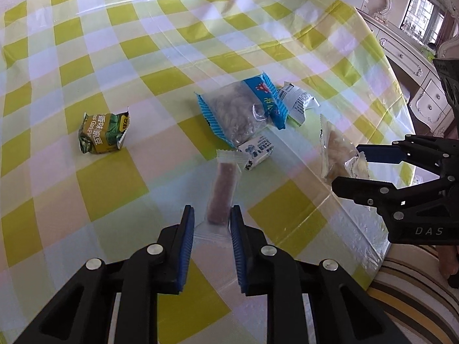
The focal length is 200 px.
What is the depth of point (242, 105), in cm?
17.4
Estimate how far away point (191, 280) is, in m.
0.123
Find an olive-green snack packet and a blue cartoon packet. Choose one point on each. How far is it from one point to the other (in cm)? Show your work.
Olive-green snack packet: pixel (101, 133), depth: about 16.1 cm
Blue cartoon packet: pixel (236, 111), depth: about 17.5 cm
Difference in the image plane: about 12.3 cm
Depth difference = 17.5 - 16.1 = 1.4 cm
Distance = sqrt(difference in the image plane^2 + depth difference^2) = sqrt(12.3^2 + 1.4^2) = 12.4 cm
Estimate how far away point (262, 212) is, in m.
0.159
